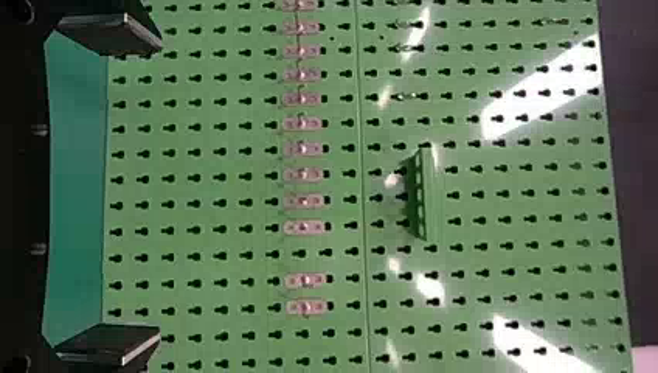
Question: Range to the point at x=236, y=202?
A: 13.6 centimetres B: 29.6 centimetres C: 64.3 centimetres
Answer: C

Question: Range to the point at x=595, y=296?
A: 42.4 centimetres B: 63.4 centimetres C: 28.3 centimetres D: 19.0 centimetres
Answer: B

Question: Range to the point at x=508, y=30?
A: 186.6 centimetres B: 40.9 centimetres C: 112.5 centimetres D: 67.8 centimetres
Answer: D

Question: Range to the point at x=505, y=41?
A: 105.1 centimetres B: 254.4 centimetres C: 67.6 centimetres D: 163.5 centimetres
Answer: C

Question: Range to the point at x=596, y=182?
A: 29.8 centimetres B: 13.6 centimetres C: 65.3 centimetres D: 6.2 centimetres
Answer: C

Question: Range to the point at x=584, y=66?
A: 36.5 centimetres B: 67.3 centimetres C: 19.8 centimetres D: 10.7 centimetres
Answer: B

Question: Depth estimate for the point at x=304, y=73, please.
A: 31.9 centimetres B: 66.6 centimetres
Answer: B

Question: Measure the straight-line distance from the point at x=304, y=73 to the point at x=596, y=182.
A: 61.5 centimetres B: 130.3 centimetres
Answer: A

